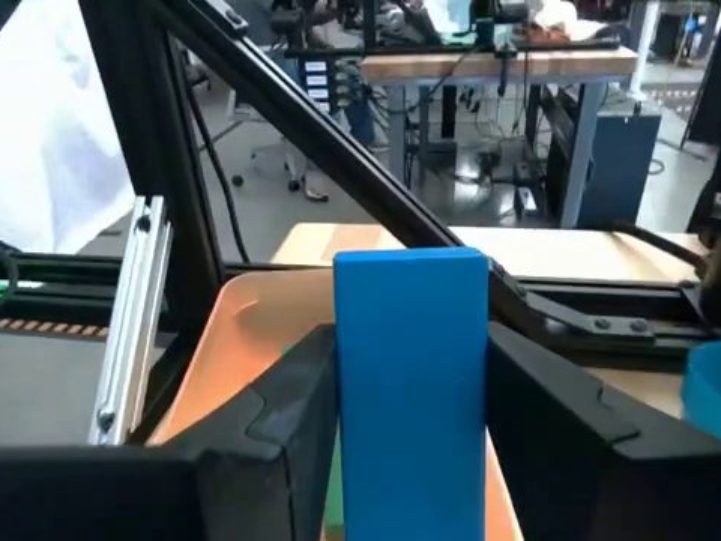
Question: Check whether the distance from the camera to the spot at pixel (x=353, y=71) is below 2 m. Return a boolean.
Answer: True

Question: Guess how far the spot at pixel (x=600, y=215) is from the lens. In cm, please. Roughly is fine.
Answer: 183 cm or so.

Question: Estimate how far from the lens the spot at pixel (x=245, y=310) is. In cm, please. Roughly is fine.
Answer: Around 29 cm.

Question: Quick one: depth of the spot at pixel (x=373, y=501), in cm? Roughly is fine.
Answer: 10 cm from the camera.

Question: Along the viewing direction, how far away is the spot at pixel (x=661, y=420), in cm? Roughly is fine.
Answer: It's about 6 cm away.

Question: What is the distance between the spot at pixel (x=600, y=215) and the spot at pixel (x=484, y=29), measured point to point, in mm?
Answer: Just about 837 mm.

